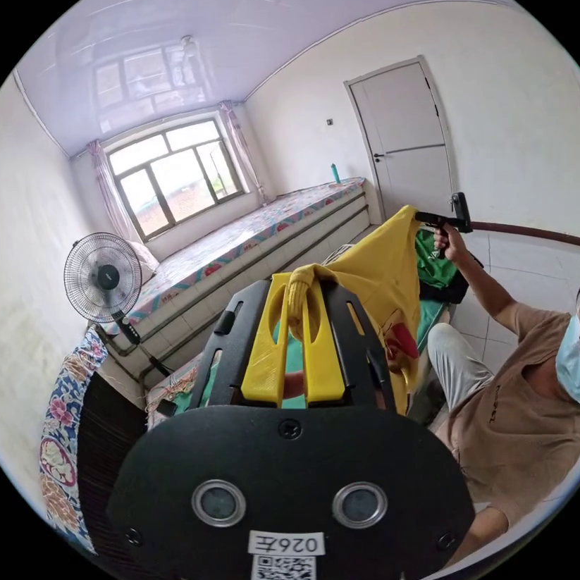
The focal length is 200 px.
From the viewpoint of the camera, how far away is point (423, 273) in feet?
2.74

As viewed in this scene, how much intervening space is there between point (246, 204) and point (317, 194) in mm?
1803

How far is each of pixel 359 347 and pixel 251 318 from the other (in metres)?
0.05

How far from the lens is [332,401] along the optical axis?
64 mm

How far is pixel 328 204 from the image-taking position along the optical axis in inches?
88.35

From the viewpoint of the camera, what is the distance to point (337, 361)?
0.07m

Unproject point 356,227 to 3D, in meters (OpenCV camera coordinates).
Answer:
(0.974, -0.898, 2.708)

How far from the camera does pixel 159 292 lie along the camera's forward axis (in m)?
1.38

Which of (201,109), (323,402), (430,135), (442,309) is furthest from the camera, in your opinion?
(201,109)

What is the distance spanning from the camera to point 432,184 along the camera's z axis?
188.8cm

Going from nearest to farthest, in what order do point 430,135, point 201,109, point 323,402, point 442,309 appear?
point 323,402, point 442,309, point 430,135, point 201,109

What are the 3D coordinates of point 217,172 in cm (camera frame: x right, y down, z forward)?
(-146.8, -231.3, 338.8)

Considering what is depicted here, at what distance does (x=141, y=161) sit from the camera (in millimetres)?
2445

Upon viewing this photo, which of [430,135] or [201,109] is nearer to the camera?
[430,135]

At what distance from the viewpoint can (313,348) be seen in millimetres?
79

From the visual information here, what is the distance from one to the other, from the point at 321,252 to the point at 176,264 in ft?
5.66

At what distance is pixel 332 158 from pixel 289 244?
6.056ft

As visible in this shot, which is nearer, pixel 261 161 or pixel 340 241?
pixel 340 241

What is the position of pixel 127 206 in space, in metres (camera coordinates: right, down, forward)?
(-2.794, -1.366, 2.552)

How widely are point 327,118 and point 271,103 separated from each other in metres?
1.26

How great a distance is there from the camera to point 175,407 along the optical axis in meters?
0.85

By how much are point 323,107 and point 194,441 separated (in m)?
3.51
